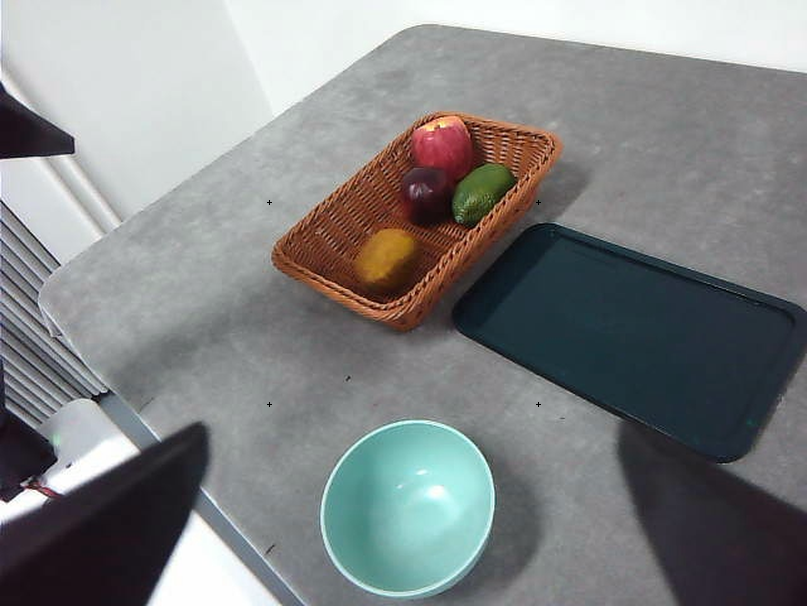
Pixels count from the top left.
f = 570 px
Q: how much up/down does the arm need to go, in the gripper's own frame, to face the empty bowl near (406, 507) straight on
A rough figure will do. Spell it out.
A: Twenty-two centimetres down.
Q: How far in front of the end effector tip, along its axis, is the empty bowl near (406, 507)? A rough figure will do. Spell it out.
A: Twenty-three centimetres.
